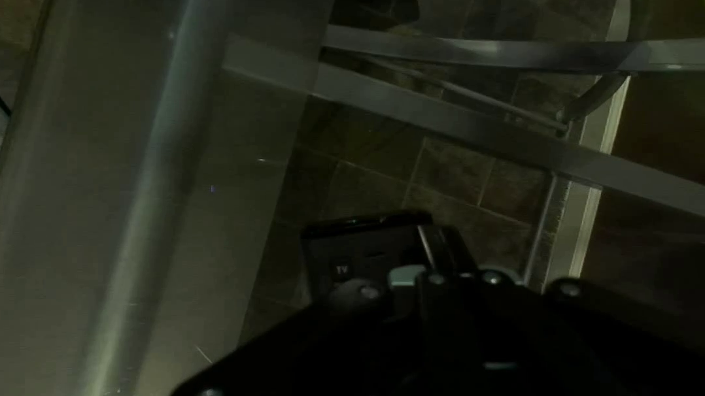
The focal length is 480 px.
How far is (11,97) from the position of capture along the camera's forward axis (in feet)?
2.86

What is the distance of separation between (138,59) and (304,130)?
0.07 metres

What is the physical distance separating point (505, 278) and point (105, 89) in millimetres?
164

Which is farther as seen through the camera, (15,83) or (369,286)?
(15,83)

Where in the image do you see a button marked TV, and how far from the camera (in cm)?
[343,270], 17.2 cm

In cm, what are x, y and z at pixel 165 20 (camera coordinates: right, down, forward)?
(-7.5, -7.2, 19.5)

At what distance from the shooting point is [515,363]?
0.10 meters

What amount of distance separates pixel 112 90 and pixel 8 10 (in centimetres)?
90.4

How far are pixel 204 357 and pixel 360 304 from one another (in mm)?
125

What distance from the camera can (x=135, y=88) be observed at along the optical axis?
0.634 feet

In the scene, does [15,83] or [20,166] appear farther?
[15,83]

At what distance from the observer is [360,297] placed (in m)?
0.12

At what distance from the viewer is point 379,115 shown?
21.7cm

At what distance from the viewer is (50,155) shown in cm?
18.3

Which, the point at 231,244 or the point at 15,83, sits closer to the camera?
the point at 231,244

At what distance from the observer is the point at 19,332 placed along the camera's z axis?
186 mm

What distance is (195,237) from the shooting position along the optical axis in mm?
205

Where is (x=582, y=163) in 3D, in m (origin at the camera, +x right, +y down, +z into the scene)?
(0.112, -0.017, 0.234)
